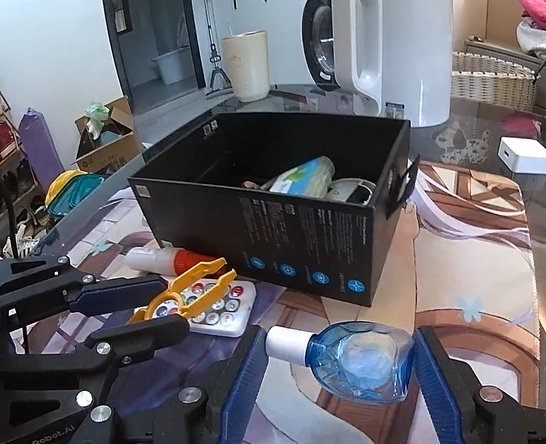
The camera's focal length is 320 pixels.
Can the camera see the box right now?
Yes
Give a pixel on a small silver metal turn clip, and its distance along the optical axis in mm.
No small silver metal turn clip in view
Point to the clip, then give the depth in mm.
207,299, 170mm
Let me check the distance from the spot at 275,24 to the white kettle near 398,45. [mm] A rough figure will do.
1662
